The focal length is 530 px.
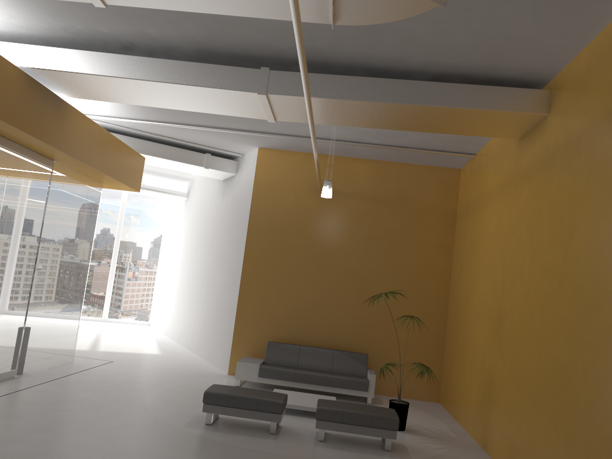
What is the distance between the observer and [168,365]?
409 inches

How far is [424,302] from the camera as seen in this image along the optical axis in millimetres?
10139

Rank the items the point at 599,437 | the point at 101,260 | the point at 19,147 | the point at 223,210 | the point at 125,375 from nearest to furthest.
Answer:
the point at 599,437 → the point at 19,147 → the point at 125,375 → the point at 223,210 → the point at 101,260

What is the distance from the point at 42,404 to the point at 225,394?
2.25 metres

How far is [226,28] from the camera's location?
5789 mm

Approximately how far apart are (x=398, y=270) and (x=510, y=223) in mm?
3522

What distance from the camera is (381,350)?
397 inches

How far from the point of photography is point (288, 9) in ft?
14.7

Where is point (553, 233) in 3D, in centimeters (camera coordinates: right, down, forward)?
(257, 5, 549)

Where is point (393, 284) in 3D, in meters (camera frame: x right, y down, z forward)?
(1.69, 1.07, 10.21)

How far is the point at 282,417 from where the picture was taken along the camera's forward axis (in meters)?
6.67

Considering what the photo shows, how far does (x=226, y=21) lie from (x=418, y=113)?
2.47 metres

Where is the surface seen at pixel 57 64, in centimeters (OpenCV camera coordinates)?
(-301, -199, 641)

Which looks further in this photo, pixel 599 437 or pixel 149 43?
pixel 149 43

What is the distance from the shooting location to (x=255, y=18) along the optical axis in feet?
18.0

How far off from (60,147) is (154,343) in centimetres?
714

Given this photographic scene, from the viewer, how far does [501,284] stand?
23.0ft

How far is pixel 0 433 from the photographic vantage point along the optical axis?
5.32m

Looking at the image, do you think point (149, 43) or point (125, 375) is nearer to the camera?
point (149, 43)

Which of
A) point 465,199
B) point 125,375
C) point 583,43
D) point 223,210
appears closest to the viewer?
point 583,43

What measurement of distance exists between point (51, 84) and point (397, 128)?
4.58m

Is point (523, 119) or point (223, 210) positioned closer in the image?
point (523, 119)

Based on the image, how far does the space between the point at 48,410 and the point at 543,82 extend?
6988 millimetres
